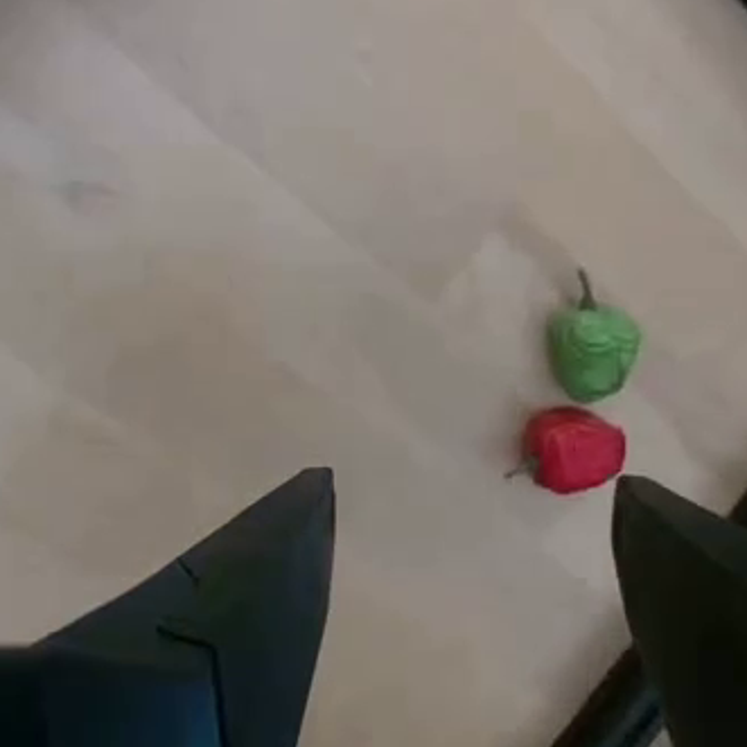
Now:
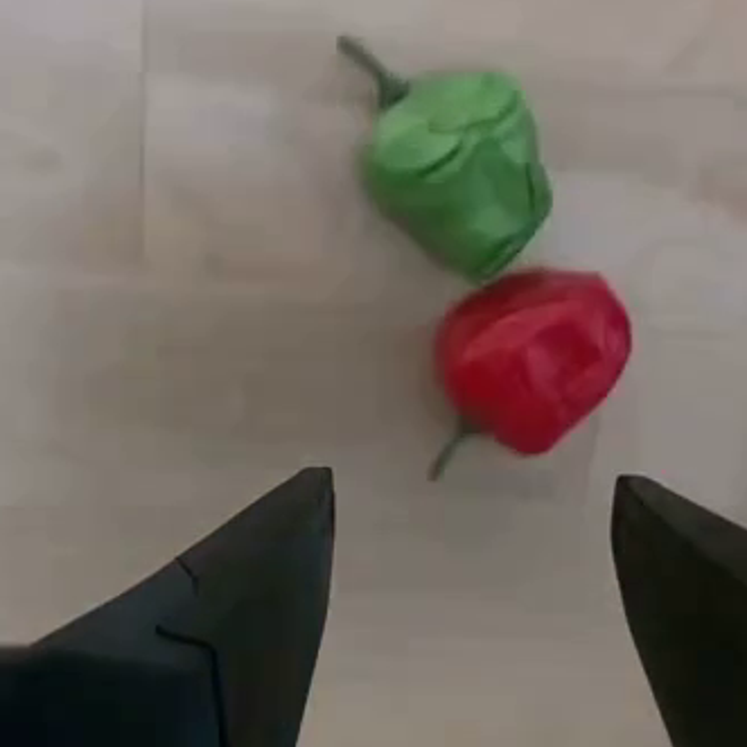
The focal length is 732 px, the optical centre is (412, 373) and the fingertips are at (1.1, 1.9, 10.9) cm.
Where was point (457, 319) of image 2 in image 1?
[552, 413]
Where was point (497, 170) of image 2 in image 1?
[613, 361]
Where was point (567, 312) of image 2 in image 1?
[602, 437]
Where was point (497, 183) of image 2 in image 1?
[610, 367]
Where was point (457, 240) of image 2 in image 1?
[574, 379]
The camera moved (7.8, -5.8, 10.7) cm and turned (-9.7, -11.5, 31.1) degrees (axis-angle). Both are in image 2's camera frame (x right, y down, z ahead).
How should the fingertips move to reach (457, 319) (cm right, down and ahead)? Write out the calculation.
In image 1: (552, 413)
Lens distortion: small
Without the rotation = (552, 413) rotated by (9.7, 11.5, -31.1) degrees = (675, 167)
Parallax in x = 675 - 457 = 218 px
Pixels from centre = 675 - 412 = 263 px
Depth = (focal length * move right - pixels from centre * move ahead) / parallax = (732 * 7.8 - 263 * 10.7) / 218 = (5709.6 - 2814.1) / 218 = 2895.5 / 218 = 13.3 cm
Right of the camera = (x - centre x) * depth / focal length = (457 - 412) * 13.3 / 732 = 0.8 cm
Down from the camera = (y - centre y) * depth / focal length = (319 - 373) * 13.3 / 732 = -1.0 cm
Offset = (right, down, depth) - fingertips = (0.8, -1.0, 13.3) - (1.1, 1.9, 10.9) = (-0.3, -2.9, 2.4) cm
Between the fingers? no
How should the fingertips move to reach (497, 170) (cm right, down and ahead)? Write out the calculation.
In image 1: (613, 361)
Lens distortion: small
Without the rotation = (613, 361) rotated by (9.7, 11.5, -31.1) degrees = (709, 79)
Parallax in x = 709 - 497 = 212 px
Pixels from centre = 709 - 412 = 297 px
Depth = (focal length * move right - pixels from centre * move ahead) / parallax = (732 * 7.8 - 297 * 10.7) / 212 = (5709.6 - 3177.9) / 212 = 2531.7 / 212 = 11.9 cm
Right of the camera = (x - centre x) * depth / focal length = (497 - 412) * 11.9 / 732 = 1.4 cm
Down from the camera = (y - centre y) * depth / focal length = (170 - 373) * 11.9 / 732 = -3.3 cm
Offset = (right, down, depth) - fingertips = (1.4, -3.3, 11.9) - (1.1, 1.9, 10.9) = (0.3, -5.2, 1.0) cm
Between the fingers? no
